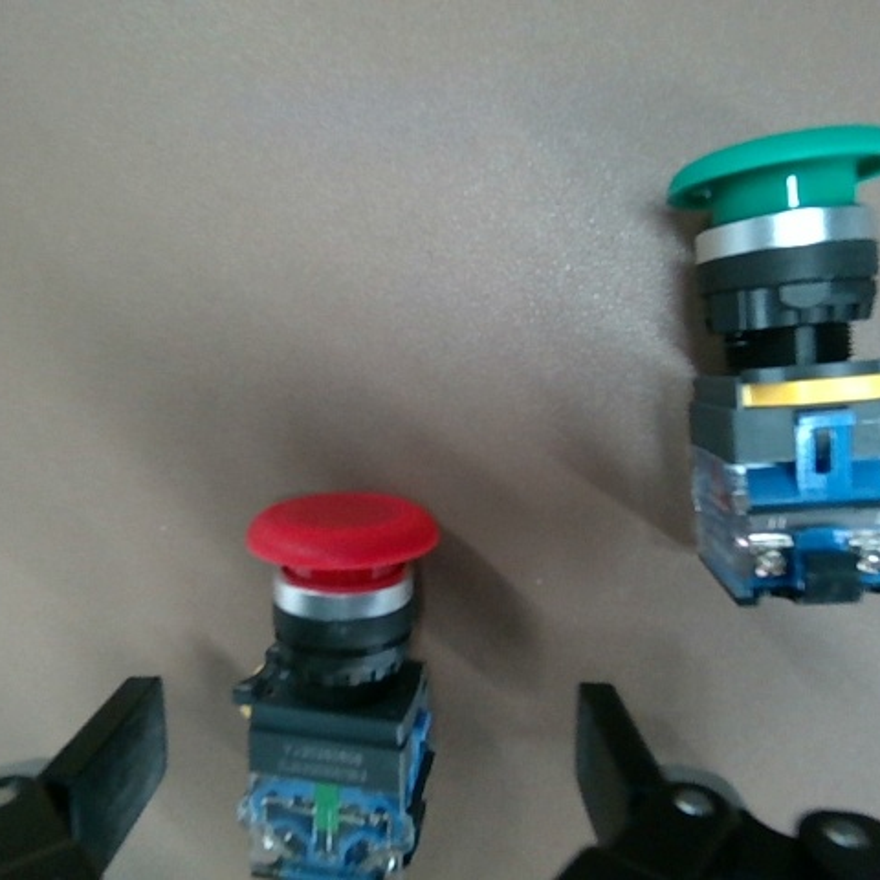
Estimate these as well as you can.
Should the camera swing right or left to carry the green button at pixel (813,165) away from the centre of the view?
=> left
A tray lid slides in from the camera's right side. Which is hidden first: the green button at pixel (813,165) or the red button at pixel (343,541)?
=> the green button
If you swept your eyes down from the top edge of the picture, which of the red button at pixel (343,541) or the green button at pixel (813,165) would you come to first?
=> the green button
